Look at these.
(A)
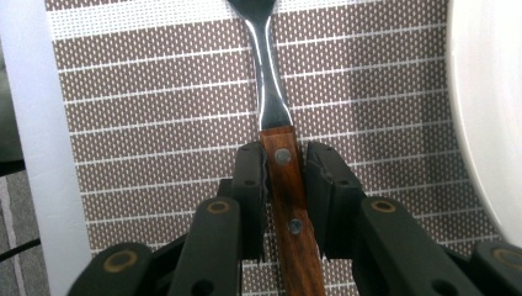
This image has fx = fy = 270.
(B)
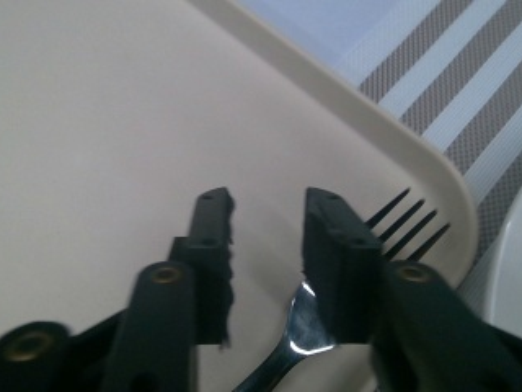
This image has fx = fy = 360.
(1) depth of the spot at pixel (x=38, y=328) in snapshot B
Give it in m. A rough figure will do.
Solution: 0.06
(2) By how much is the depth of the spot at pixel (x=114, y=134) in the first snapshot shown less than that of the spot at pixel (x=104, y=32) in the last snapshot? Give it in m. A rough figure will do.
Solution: 0.06
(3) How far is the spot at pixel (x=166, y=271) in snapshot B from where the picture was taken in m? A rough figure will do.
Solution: 0.07
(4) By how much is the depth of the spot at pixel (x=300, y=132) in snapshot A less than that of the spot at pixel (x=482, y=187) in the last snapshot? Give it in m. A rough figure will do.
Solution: 0.04
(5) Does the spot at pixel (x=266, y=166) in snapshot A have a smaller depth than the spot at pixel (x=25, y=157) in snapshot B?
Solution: Yes.
